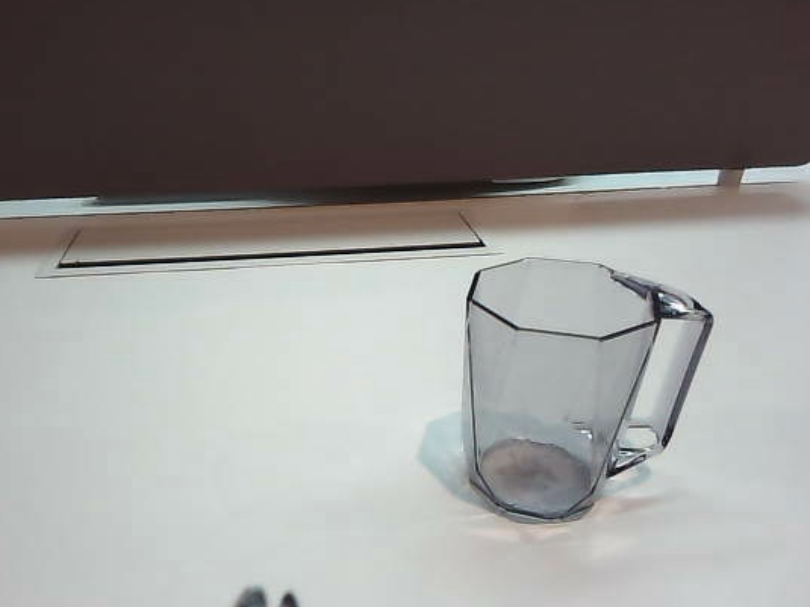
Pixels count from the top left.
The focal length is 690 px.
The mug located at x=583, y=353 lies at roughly 10.6 inches from the camera.
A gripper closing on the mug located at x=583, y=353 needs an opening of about 4.2 inches.
